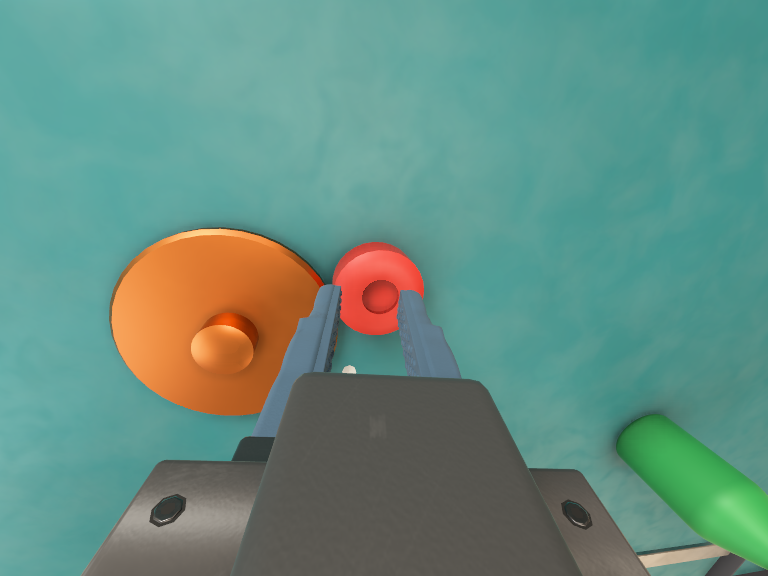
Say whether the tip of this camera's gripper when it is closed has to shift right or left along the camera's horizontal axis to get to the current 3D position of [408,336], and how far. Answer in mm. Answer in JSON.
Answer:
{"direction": "right", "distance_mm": 18}

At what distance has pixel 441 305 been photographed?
0.240 meters

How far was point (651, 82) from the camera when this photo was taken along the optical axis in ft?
0.670

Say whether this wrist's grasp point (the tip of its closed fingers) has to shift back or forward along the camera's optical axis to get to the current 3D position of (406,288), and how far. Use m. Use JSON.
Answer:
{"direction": "forward", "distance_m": 0.032}

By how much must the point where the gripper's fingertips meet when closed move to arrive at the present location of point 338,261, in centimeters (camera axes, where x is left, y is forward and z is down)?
(2.3, 4.4, -2.5)

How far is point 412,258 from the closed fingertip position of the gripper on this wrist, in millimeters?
66

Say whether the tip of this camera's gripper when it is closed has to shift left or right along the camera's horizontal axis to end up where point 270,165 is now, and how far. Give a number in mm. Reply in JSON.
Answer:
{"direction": "left", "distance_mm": 59}

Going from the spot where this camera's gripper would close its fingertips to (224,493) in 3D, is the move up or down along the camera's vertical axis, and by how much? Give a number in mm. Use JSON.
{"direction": "down", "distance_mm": 27}

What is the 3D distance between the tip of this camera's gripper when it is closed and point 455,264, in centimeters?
8.9

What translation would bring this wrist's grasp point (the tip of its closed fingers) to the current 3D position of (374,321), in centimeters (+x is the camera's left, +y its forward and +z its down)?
(-0.1, 3.7, 1.5)

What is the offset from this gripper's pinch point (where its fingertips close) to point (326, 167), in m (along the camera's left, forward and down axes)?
(0.027, 0.021, -0.081)

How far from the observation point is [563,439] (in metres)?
0.325

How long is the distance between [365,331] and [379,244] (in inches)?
2.32

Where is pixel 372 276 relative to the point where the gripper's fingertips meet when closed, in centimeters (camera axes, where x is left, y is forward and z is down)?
(-0.1, 2.5, -1.4)

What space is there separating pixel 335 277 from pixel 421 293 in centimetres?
5.7

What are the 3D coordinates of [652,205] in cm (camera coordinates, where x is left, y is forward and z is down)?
(-20.6, 23.9, -6.3)

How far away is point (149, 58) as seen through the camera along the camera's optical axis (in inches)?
6.17

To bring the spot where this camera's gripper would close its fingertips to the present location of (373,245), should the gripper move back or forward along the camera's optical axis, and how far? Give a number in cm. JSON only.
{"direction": "forward", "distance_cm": 3.5}

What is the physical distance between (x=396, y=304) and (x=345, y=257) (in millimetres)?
46

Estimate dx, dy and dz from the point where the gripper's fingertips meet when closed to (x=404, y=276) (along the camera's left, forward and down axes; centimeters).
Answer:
(-2.1, 2.9, -1.5)
